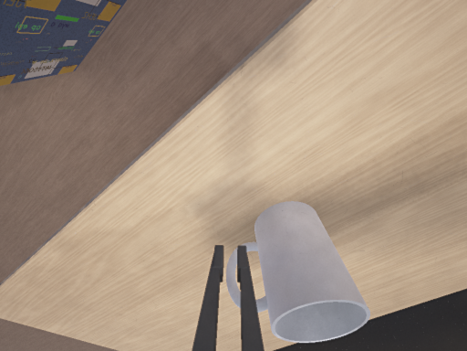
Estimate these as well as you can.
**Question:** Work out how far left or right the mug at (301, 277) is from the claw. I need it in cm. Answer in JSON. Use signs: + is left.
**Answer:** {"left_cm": -5.5}

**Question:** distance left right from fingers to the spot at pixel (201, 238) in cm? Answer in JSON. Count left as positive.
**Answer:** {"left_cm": 4.0}

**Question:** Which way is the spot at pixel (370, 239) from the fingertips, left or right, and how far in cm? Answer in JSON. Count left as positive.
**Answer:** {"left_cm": -18.7}

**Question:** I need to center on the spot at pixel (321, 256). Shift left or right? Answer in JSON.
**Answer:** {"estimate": "right"}

